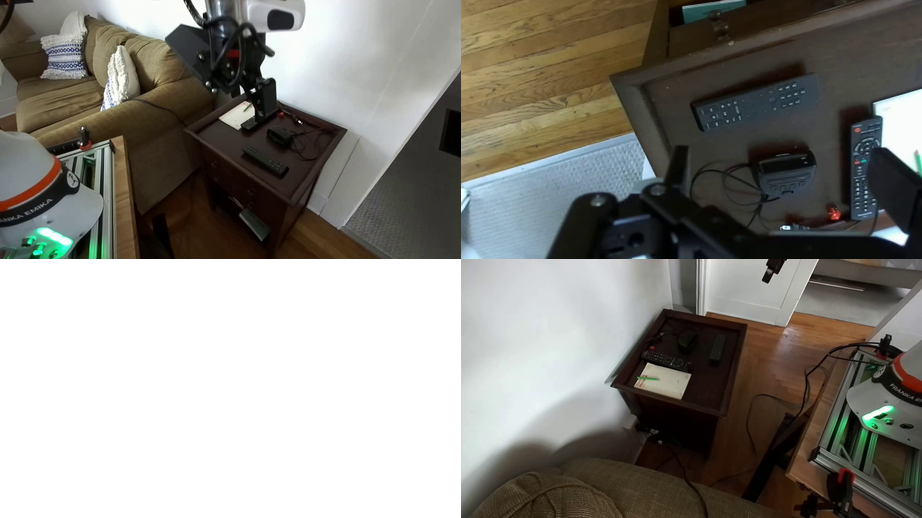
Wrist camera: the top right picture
In camera coordinates, the slim black remote seen at 758,102 has a depth of 46 centimeters.
The straight-line distance between the slim black remote seen at 758,102 and the flat teal book seen at 700,10 is 46 centimeters.
Of the white rectangular booklet seen at 916,118 and the flat teal book seen at 700,10, the one with the larger depth is the flat teal book.
End to end, the slim black remote seen at 758,102 spans about 18 centimeters.
